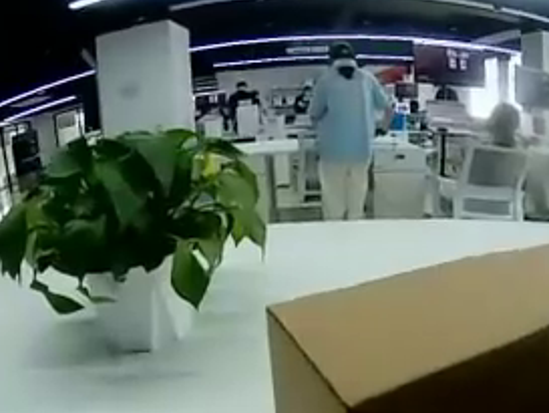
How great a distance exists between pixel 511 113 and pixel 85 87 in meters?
5.333

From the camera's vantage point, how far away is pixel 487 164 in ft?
7.342

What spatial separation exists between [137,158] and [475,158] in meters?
2.219

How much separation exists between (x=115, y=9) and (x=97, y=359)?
16.692 ft

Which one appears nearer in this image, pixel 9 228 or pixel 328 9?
pixel 9 228

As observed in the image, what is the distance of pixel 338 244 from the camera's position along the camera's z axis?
892 millimetres

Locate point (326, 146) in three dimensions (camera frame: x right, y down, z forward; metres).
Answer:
(0.331, -0.403, 2.758)

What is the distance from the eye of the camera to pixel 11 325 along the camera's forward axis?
672 millimetres

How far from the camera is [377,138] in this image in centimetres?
311.9

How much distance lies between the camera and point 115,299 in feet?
1.627

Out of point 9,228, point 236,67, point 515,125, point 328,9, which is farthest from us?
point 236,67

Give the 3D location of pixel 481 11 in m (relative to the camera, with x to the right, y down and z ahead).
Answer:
(2.473, -2.704, 4.603)

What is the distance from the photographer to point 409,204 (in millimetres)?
2989

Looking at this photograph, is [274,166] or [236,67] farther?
[236,67]

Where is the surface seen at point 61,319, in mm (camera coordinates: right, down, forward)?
(-384, 176, 671)

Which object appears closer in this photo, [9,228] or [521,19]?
[9,228]

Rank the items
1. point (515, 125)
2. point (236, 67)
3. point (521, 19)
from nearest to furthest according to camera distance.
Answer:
1. point (515, 125)
2. point (521, 19)
3. point (236, 67)

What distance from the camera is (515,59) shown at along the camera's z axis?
515.7 centimetres

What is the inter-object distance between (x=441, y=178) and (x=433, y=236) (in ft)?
6.692

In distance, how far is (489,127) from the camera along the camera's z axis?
7.271 feet

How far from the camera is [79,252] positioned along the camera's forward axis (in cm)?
43.6

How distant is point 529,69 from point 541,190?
3.506 ft

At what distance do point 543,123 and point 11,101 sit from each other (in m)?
6.623
